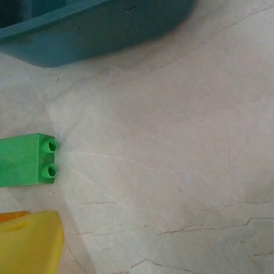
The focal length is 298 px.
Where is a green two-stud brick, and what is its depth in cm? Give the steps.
Position in the image: (23, 160)
Edges: (22, 135), (24, 185)
Apparent span = √((24 − 22)² + (185 − 135)²) = 50 px
Real span ≈ 3.2 cm
Depth = focal length × real span ÷ apparent span = 298 × 3.2 ÷ 50 = 19.1 cm
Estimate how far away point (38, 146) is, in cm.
18.5
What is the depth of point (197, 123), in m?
0.173
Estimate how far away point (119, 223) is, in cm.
17.3
